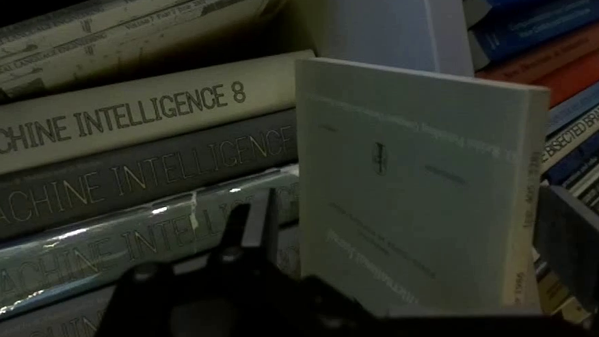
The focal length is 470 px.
What's the camera's distance to the point at (96, 120), in centimeters? A rough figure will do. Use a full sentence.
The camera is separated from the point at (96, 120) by 30 cm.
Tell me the distance from the viewpoint to the point at (231, 106). [centimeters] A rough figure will do. Use a full sentence.
The point at (231, 106) sits 33 cm from the camera.
How far does the camera sit from the point at (576, 241), in centimeters? A rough figure will do. Use a full sentence.
As far as I can tell, the point at (576, 241) is 13 cm from the camera.
Which of the two, the point at (198, 9) or the point at (293, 99), is further from the camera? Use a full sentence.
Comparing how far the point at (198, 9) and the point at (293, 99) are from the camera, the farther is the point at (293, 99).
Estimate the distance between the camera and the volumes at (102, 180). [centimeters] A rough figure will do. Use a full sentence.
Seen from the camera, the volumes at (102, 180) lie at a depth of 30 cm.
does the journals at (89, 43) sit further than 60 cm away from the lens
No.
Give me the range from the camera to the point at (385, 35). [centimeters] A rough figure will do. Use a full sentence.
The estimated depth of the point at (385, 35) from the camera is 27 cm.
Estimate depth: the point at (46, 110). [centimeters] A rough figure will do. Use a full sentence.
As far as I can tell, the point at (46, 110) is 29 cm from the camera.
